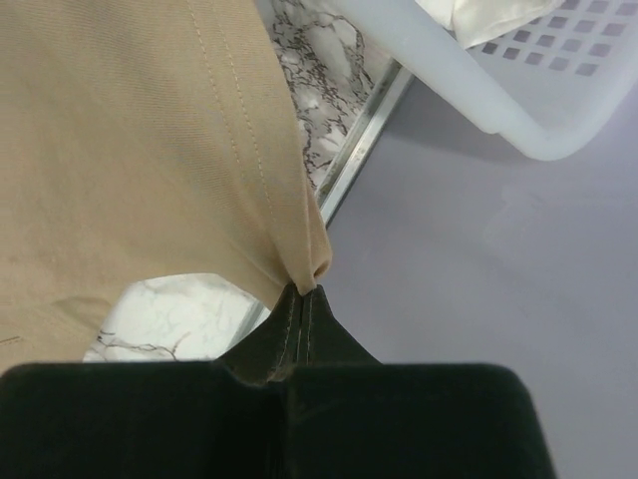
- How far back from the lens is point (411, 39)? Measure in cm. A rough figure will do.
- Approx. 13 cm.
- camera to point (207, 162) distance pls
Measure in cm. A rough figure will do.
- Approx. 18 cm.
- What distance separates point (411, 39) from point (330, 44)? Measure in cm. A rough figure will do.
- Approx. 10 cm.
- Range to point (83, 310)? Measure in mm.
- Approx. 227 mm.
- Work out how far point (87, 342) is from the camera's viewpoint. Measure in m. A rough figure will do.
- Approx. 0.24 m.
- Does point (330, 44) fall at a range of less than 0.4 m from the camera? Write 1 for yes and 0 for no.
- 1
